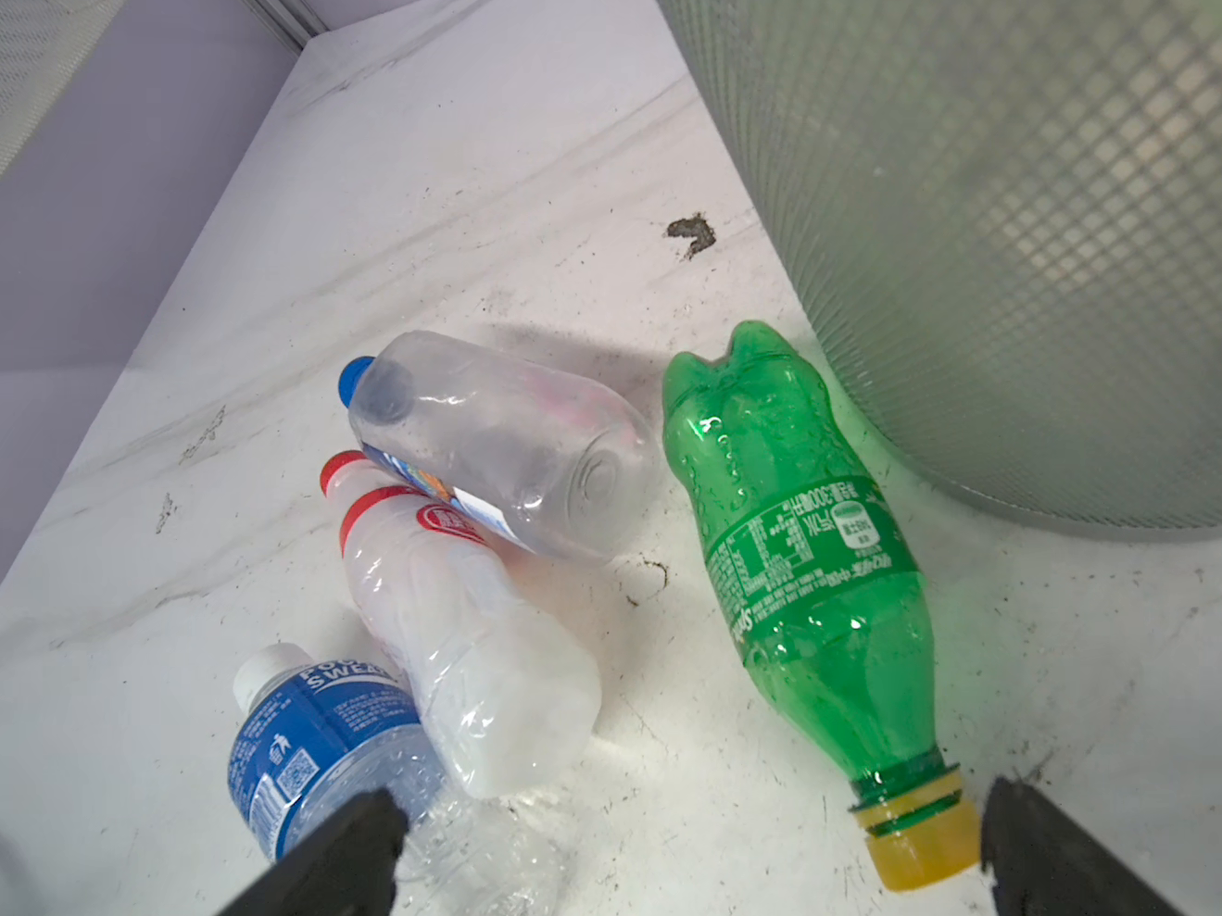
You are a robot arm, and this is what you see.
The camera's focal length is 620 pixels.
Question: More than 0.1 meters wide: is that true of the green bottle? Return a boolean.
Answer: False

